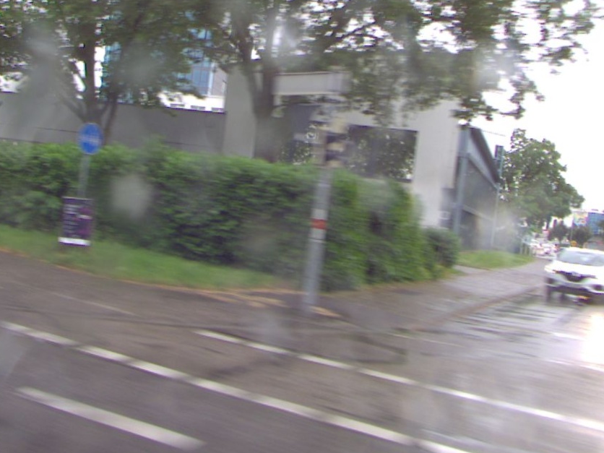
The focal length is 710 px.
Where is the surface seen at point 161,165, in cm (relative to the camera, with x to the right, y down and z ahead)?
(-322, -135, 1604)

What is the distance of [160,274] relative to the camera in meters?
12.6

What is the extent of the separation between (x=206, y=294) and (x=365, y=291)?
5056 millimetres

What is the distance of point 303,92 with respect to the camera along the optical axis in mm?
12070

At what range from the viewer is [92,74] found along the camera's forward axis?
28.7 meters

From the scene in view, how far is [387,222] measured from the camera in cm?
1777

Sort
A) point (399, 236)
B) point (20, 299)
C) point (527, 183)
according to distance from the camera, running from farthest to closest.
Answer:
point (527, 183) → point (399, 236) → point (20, 299)

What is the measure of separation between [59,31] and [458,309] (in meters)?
11.9

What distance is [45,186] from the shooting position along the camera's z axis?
17308 mm

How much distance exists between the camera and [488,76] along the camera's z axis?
19580 millimetres

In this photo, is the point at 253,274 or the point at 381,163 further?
the point at 381,163

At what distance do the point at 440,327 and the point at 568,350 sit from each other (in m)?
2.03

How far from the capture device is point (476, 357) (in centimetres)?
992

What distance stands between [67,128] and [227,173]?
2521 cm

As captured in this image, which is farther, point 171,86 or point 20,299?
point 171,86

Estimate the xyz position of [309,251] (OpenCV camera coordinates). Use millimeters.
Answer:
(129, 473, 14412)

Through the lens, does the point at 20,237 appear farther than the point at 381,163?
No

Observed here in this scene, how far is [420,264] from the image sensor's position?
21.5 metres

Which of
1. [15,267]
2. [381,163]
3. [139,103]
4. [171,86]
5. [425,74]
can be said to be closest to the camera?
[15,267]

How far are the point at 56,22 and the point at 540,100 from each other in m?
14.4

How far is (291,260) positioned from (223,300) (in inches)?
130

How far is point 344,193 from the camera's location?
47.8 feet

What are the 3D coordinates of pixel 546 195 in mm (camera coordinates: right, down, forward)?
(26403, -3310, 81903)
